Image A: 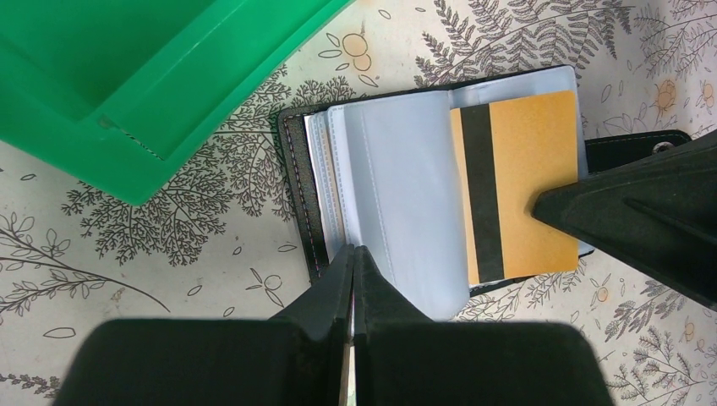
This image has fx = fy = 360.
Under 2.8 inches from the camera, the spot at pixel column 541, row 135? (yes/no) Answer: No.
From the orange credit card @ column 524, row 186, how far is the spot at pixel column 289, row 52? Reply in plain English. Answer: That's roughly 5 inches.
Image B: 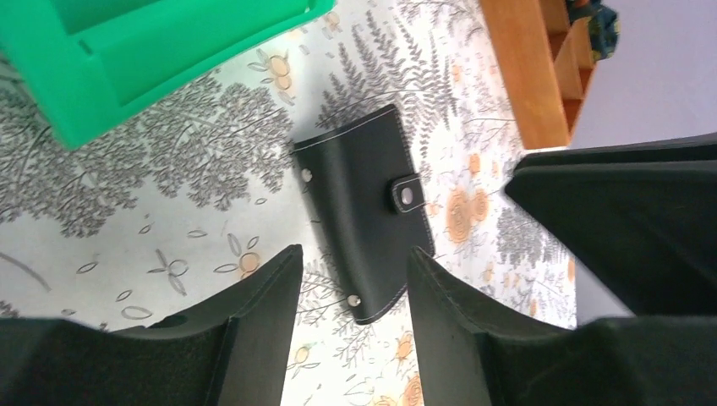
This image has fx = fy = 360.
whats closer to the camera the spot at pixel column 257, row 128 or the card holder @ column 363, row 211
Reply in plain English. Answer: The closer one is the spot at pixel column 257, row 128.
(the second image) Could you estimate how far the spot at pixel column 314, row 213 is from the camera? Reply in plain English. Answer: That's 8 inches.
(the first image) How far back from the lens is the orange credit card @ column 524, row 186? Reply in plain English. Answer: 7 inches.
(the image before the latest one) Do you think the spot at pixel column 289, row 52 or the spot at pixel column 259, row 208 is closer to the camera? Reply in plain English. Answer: The spot at pixel column 289, row 52, by the look of it.
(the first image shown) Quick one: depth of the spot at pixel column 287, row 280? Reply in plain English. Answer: The spot at pixel column 287, row 280 sits about 6 inches away.
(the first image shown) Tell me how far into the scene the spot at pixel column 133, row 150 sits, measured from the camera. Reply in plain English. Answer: It's 4 inches away.
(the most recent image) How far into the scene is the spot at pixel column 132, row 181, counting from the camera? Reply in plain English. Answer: 5 inches or so.
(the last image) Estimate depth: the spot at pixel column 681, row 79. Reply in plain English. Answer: 20 inches.
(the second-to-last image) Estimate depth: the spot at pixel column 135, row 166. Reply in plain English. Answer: 4 inches.
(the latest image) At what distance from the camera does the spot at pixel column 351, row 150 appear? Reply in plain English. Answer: About 7 inches from the camera.
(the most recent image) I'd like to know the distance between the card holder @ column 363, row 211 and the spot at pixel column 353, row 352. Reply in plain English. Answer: About 3 inches apart.
